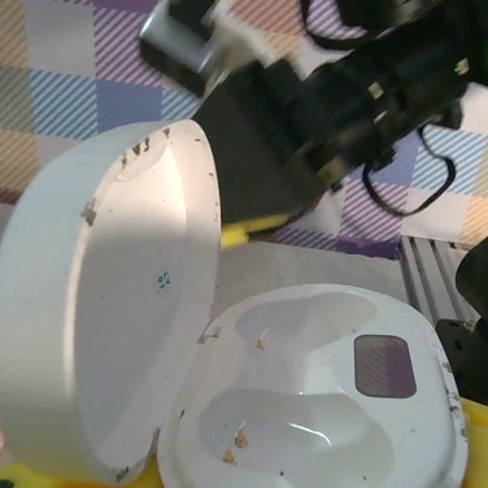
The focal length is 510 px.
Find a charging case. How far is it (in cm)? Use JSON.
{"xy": [297, 418], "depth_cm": 6.3}
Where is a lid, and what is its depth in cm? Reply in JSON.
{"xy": [116, 327], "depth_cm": 6.7}
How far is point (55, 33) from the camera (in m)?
0.645
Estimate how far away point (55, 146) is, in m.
0.710
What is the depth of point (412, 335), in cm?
8.1
